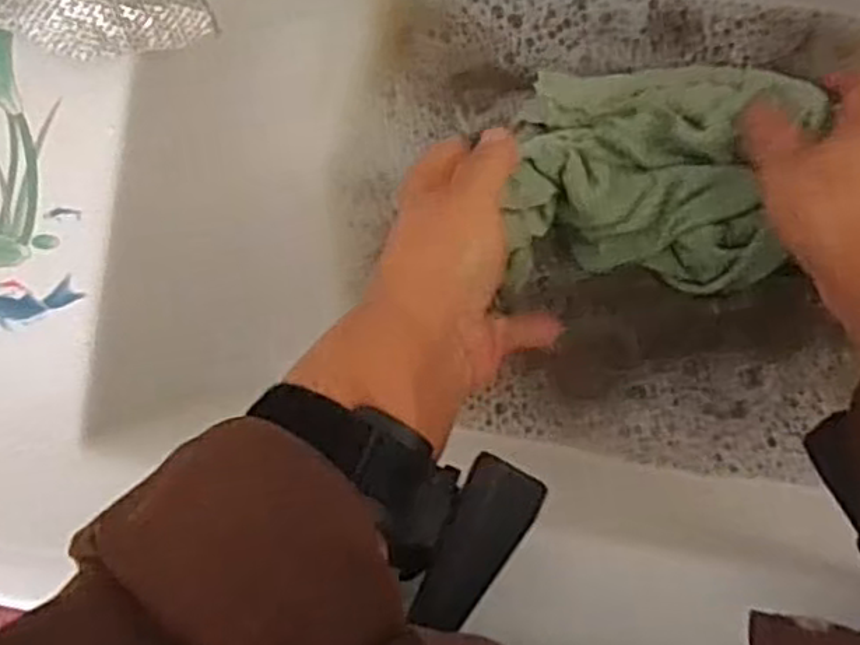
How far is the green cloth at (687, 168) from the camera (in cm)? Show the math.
Edges: (515, 122), (829, 122)
Actual size ≈ 16.1 cm
Size in pixels = 829 − 515 = 314 px
Focal length ≈ 900 px
Distance from the camera = focal length × actual size ÷ size in pixels = 900 × 16.1 ÷ 314 = 46.1 cm
